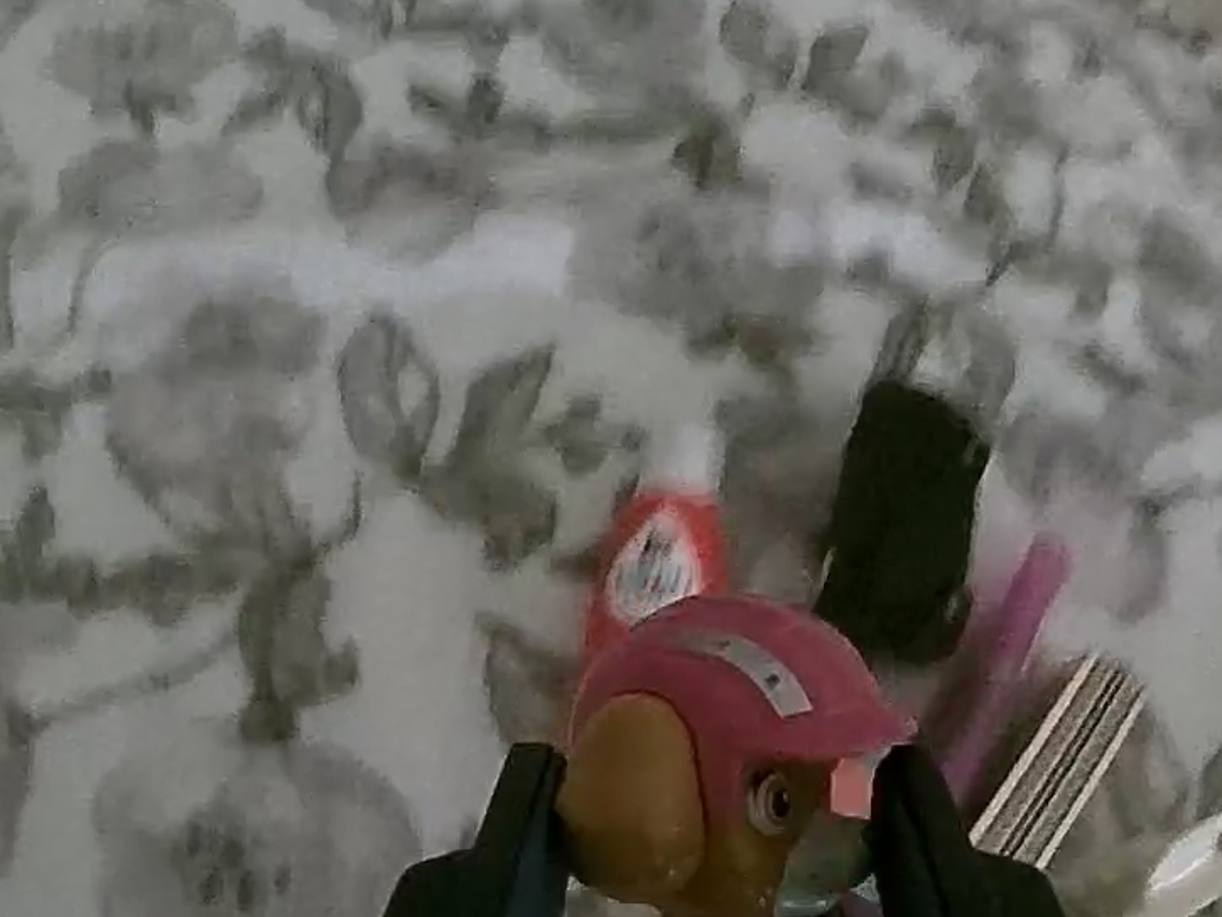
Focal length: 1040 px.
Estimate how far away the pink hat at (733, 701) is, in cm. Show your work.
Physical size ≈ 3.2 cm
Opposite edges: (616, 639), (871, 774)
Size in the image = √((871 − 616)² + (774 − 639)²) = 289 px
Depth = focal length × physical size / size in the image = 1040 × 3.2 / 289 = 11.5 cm
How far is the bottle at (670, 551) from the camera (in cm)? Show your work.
Physical size ≈ 2.7 cm
Opposite edges: (607, 534), (724, 566)
Size in the image = √((724 − 607)² + (566 − 534)²) = 121 px
Depth = focal length × physical size / size in the image = 1040 × 2.7 / 121 = 23.2 cm
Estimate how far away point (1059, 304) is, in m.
0.295
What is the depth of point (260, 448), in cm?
23.3
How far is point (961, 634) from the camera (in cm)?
22.2
